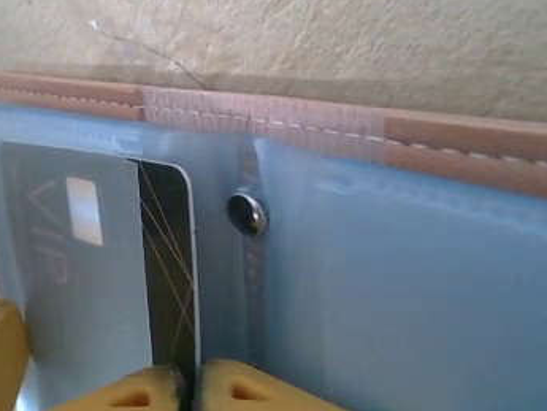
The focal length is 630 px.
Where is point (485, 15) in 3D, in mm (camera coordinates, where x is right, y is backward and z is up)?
(21, -65, 19)

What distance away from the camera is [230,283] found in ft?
0.309

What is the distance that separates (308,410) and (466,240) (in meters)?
0.028

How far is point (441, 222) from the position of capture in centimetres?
7.1

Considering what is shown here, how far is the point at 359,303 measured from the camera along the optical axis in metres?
0.081

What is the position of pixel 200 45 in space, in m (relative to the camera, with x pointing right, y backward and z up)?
(-0.011, -0.090, 0.024)

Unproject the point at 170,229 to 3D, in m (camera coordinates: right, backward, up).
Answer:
(-0.016, -0.093, -0.004)

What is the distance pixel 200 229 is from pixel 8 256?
0.060 meters

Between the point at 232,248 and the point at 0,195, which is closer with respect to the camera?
the point at 232,248

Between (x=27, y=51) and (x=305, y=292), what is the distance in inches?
3.02

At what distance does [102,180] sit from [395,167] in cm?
4.9

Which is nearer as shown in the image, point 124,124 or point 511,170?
point 511,170

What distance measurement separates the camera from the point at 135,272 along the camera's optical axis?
3.98 inches

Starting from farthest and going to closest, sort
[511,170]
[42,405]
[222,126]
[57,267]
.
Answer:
[42,405] → [57,267] → [222,126] → [511,170]

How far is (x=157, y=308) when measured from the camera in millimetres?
100

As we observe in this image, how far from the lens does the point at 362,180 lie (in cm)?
7.7

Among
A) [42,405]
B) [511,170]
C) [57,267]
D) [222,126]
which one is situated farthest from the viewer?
[42,405]

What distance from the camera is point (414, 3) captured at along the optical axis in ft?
0.228

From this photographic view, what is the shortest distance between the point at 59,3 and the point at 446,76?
0.073 metres

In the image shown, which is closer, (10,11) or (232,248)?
(232,248)

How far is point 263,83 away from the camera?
0.280 feet

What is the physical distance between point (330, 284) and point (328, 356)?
11 mm

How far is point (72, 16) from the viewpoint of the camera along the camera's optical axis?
107mm
